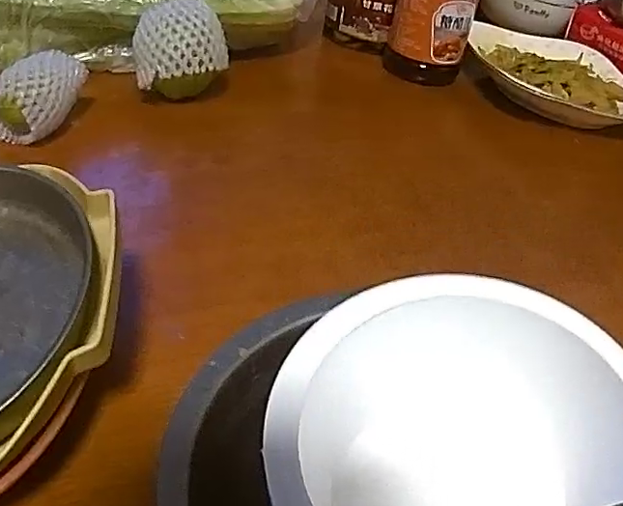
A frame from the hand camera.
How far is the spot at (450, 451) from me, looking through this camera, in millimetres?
156 mm.
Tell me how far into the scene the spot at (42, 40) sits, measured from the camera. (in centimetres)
38.3 cm.
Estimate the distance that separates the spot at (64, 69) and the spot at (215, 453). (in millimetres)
279 mm.
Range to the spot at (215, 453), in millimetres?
151 mm.
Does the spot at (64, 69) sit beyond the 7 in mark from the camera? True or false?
True.
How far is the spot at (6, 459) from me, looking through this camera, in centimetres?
14.5 cm.
